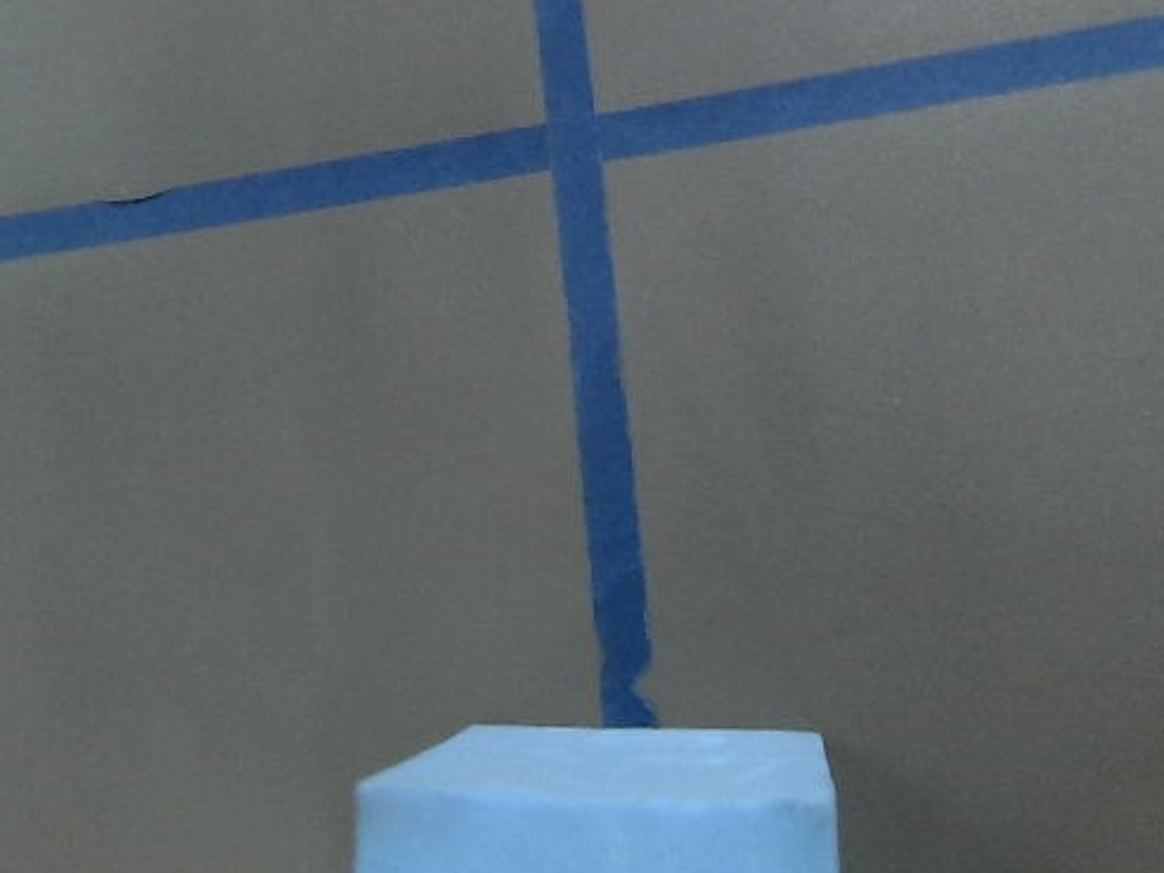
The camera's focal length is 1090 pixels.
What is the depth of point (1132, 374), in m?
0.188
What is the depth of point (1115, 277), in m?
0.191
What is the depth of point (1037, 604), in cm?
18.4
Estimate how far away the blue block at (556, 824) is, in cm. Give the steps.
Real size ≈ 5.8 cm
Endpoints: (358, 824), (836, 824)
Size in pixels = 836 − 358 = 478 px
Distance from the camera = focal length × real size / size in pixels = 1090 × 5.8 / 478 = 13.2 cm
